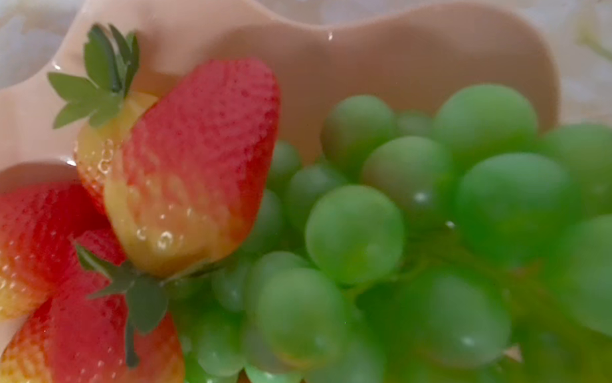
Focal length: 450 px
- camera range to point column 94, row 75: 130 mm
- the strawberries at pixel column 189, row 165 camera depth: 100 mm
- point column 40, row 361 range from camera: 128 mm
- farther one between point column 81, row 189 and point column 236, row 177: point column 81, row 189
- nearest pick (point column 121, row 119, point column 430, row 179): point column 430, row 179
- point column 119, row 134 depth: 129 mm
